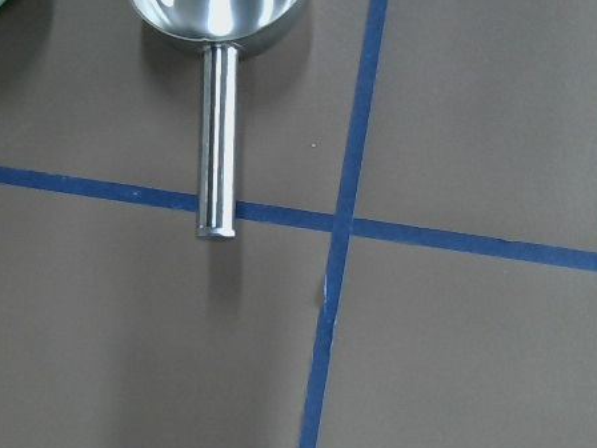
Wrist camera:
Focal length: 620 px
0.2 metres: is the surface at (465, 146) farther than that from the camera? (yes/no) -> Yes.
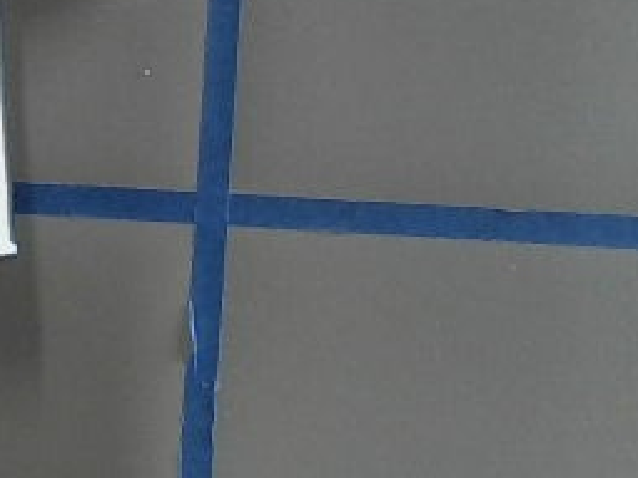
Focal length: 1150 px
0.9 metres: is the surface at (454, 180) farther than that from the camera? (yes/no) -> No.
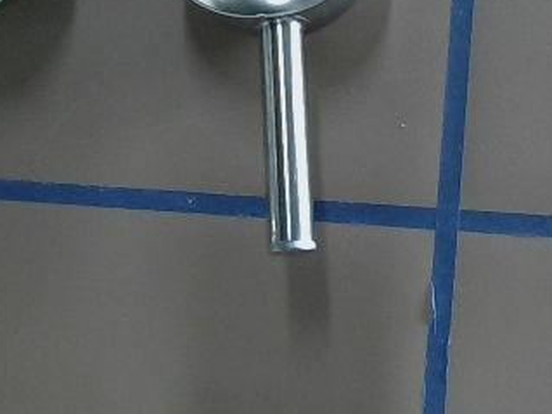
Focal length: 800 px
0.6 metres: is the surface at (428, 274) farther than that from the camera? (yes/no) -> No.
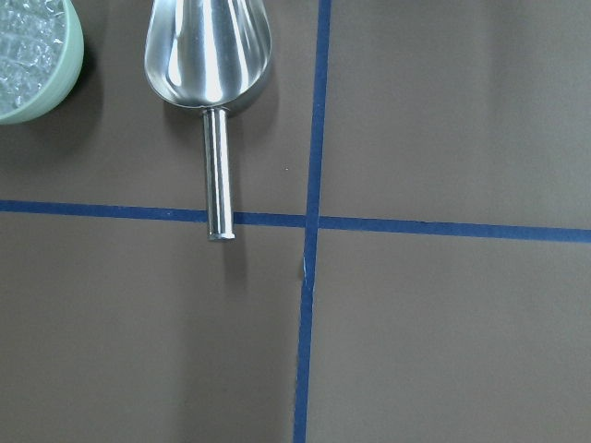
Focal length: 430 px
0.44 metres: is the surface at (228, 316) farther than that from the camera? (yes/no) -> No.
